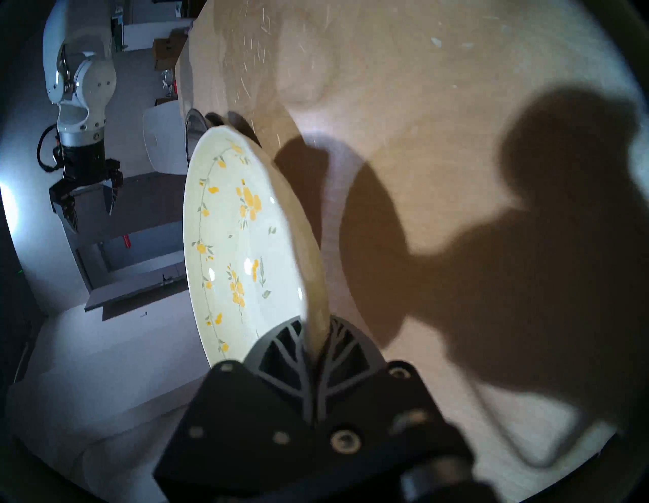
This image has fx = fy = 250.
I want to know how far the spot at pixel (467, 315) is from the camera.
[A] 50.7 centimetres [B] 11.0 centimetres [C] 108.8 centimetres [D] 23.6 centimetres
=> [B] 11.0 centimetres
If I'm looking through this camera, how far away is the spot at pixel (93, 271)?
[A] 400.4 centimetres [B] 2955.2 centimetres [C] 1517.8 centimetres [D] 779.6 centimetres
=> [A] 400.4 centimetres
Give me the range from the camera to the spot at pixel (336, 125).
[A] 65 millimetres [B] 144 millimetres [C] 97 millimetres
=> [B] 144 millimetres
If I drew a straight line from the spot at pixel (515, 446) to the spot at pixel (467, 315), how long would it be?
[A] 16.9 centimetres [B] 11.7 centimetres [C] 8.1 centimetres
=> [C] 8.1 centimetres
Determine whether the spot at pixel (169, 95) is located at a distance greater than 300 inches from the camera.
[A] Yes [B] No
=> [B] No
